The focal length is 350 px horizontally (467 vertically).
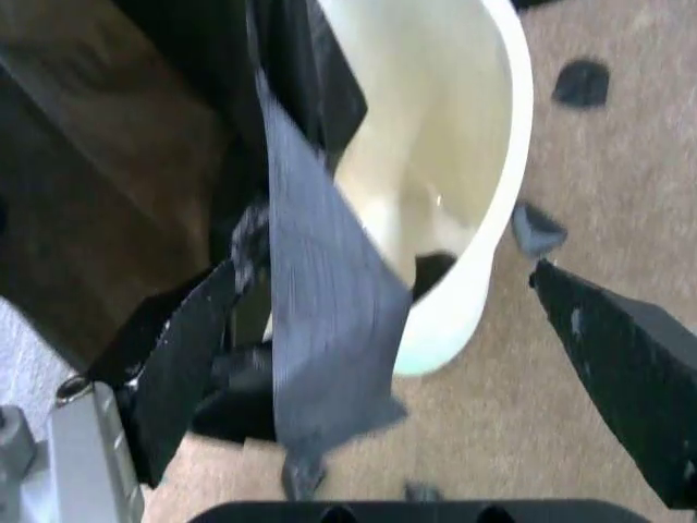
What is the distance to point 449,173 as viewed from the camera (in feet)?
1.285

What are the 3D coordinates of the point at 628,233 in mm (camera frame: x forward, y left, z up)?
(393, -319, 25)

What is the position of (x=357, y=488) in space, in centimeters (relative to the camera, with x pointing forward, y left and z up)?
(41.5, -1.5, -19.8)

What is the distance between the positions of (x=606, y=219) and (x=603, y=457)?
196 millimetres

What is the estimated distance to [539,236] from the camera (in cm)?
41.9

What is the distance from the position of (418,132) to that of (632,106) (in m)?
0.274

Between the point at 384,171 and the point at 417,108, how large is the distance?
8.1 centimetres

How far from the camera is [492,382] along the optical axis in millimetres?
394

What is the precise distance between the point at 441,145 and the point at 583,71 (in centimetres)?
24.1

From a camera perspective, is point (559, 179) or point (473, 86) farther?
point (559, 179)

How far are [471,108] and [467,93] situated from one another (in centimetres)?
1.1

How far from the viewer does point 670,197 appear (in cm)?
38.7

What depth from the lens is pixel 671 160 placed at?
396 mm

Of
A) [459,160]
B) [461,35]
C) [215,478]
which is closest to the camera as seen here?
[461,35]

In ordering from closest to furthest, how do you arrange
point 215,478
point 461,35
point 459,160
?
point 461,35 → point 459,160 → point 215,478

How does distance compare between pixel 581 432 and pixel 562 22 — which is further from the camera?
pixel 562 22

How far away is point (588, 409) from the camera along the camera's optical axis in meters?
0.359

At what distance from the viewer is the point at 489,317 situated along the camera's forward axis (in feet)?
1.346

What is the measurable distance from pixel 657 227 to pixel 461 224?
0.691ft

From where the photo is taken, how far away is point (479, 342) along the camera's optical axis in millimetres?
408

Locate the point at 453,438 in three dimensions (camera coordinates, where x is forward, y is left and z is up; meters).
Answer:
(0.393, -0.121, -0.145)

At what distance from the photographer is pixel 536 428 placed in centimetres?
36.9
